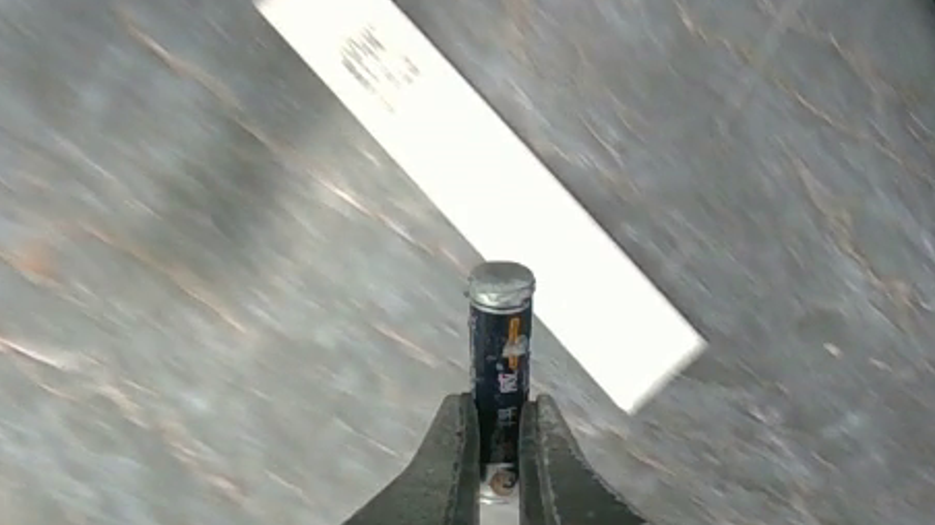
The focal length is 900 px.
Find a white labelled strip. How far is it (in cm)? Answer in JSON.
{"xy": [478, 170], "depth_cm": 24.3}
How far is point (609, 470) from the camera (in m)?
0.244
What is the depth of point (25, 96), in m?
0.257
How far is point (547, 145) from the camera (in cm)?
24.3
